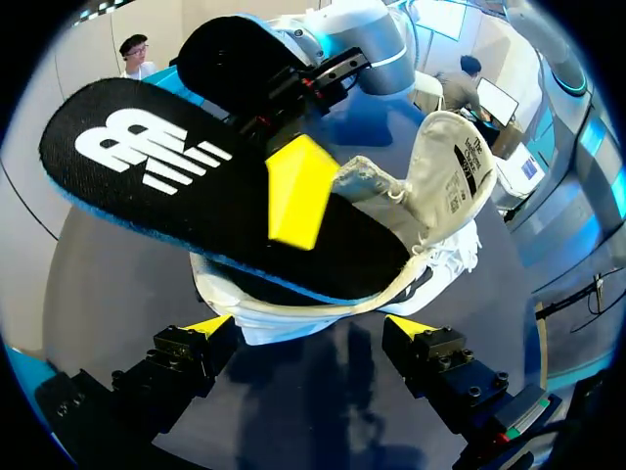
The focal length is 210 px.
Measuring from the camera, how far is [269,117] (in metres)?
0.114

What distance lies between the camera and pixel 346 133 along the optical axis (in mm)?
350

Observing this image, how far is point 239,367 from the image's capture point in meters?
0.156

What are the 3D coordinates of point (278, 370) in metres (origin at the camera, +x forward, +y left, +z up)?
(0.158, 0.030, -0.118)

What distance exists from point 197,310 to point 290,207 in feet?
0.568

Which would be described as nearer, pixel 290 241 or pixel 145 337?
pixel 290 241

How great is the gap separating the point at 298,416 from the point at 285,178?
0.192 m

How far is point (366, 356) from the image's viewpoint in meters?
0.168

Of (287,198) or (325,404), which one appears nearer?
(287,198)

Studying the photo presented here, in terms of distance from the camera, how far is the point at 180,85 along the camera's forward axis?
28.7 centimetres

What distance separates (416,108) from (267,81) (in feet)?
1.993

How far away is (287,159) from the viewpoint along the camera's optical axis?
0.075 m

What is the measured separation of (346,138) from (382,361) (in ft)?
1.141

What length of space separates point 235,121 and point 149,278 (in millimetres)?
201

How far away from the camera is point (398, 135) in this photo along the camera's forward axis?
0.369 m

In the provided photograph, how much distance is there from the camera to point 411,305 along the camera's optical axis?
150 mm

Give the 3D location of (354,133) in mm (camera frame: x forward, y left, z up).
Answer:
(352, -83, 202)

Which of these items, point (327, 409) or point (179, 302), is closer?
point (327, 409)

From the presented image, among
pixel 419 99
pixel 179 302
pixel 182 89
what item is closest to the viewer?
pixel 179 302

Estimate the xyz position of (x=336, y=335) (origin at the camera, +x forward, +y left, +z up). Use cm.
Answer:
(17.9, -2.4, -9.0)

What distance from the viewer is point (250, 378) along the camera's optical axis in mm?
152

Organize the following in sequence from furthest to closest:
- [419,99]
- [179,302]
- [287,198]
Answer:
[419,99], [179,302], [287,198]

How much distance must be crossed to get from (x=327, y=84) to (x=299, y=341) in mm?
202
